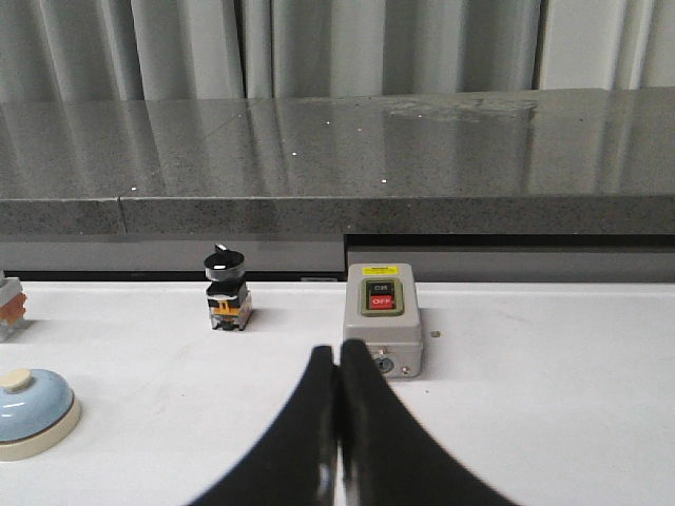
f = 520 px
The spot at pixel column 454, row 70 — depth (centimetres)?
105.8
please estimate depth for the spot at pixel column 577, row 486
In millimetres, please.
306
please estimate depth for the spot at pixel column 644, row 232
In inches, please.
18.9
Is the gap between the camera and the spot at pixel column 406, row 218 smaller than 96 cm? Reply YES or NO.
YES
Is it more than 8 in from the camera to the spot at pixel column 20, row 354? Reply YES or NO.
YES
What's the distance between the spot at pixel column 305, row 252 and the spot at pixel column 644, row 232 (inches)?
12.7
